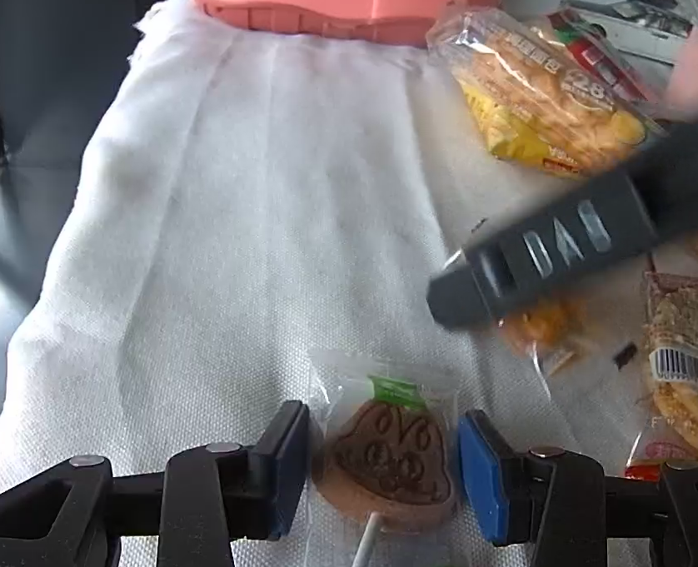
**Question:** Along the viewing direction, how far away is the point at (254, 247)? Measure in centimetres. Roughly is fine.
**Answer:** 23 centimetres

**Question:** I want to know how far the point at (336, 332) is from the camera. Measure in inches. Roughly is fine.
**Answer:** 8 inches

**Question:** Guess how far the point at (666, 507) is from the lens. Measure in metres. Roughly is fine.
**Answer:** 0.08 metres

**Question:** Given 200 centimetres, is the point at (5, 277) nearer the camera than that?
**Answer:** Yes

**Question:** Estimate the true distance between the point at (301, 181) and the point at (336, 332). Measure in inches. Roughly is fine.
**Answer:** 3 inches

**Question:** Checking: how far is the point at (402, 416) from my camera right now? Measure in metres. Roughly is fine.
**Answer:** 0.15 metres

